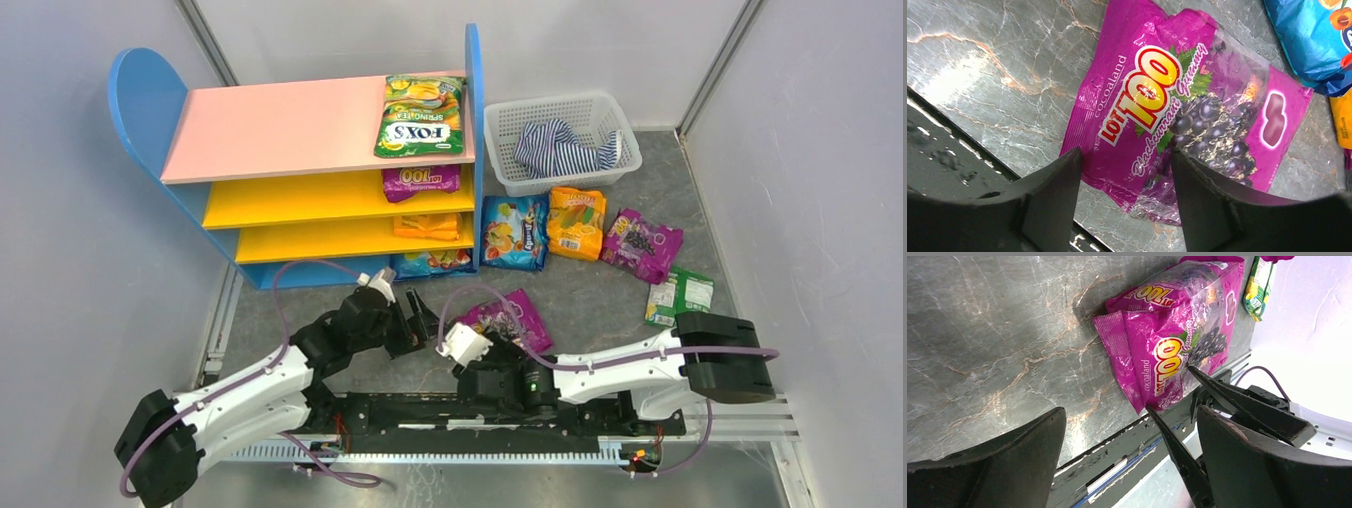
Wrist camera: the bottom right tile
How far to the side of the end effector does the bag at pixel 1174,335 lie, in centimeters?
right by 3.9 centimeters
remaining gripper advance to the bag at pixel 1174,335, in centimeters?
7.6 centimeters
